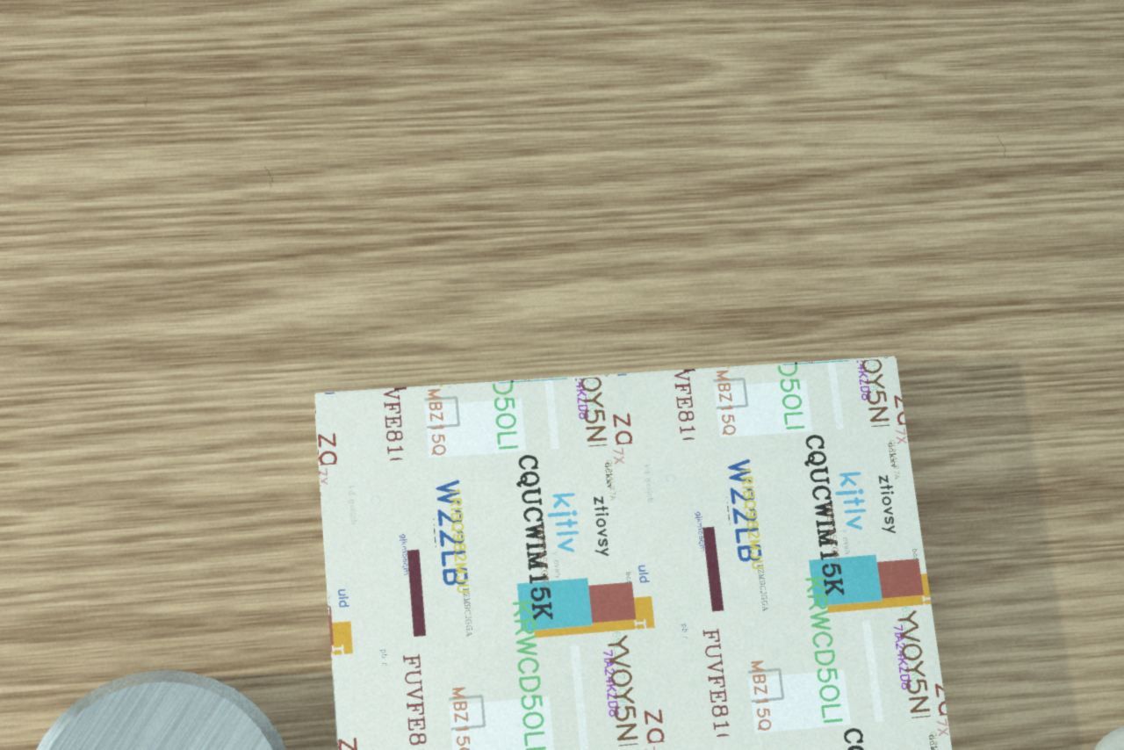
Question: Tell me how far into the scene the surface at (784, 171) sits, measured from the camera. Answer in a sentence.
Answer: That's 67.6 cm.

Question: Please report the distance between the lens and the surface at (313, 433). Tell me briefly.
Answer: Looks like 62.8 cm.

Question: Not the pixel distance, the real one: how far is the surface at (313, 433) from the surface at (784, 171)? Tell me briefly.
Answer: Best guess: 20.1 cm.

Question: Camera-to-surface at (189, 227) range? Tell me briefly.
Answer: Roughly 64.0 cm from the viewpoint.

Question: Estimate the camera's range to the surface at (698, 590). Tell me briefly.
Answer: Close to 60.7 cm.

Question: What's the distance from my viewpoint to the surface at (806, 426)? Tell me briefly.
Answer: Estimated at 62.6 cm.

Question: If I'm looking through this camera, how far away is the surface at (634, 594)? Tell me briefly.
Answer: Somewhere near 60.4 cm.

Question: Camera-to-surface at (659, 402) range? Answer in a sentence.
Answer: It's roughly 62.1 cm from the lens.

